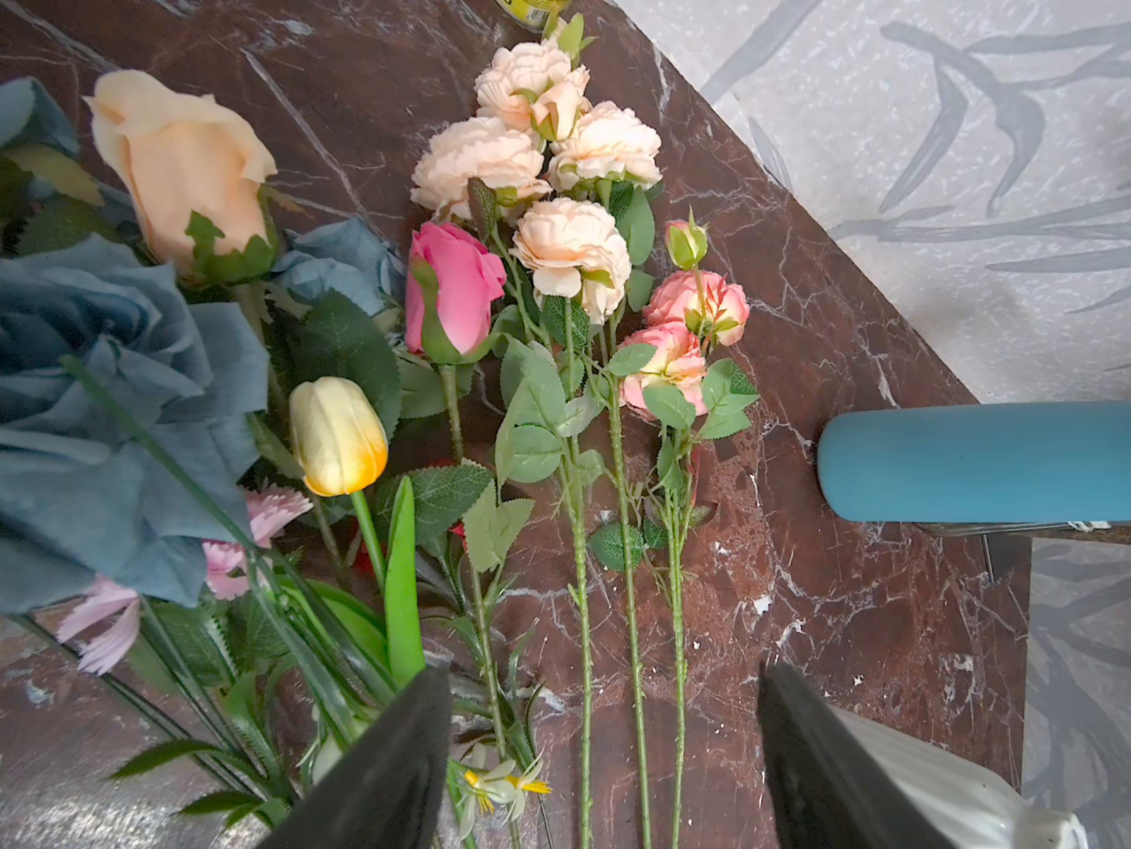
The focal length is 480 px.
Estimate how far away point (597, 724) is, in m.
0.316
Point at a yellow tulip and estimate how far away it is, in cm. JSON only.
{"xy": [337, 429], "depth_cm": 18.1}
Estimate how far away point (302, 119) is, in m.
0.259
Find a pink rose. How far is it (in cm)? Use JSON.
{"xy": [695, 298], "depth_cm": 33.4}
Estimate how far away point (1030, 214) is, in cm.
45.6
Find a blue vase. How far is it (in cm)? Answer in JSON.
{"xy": [983, 461], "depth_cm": 34.8}
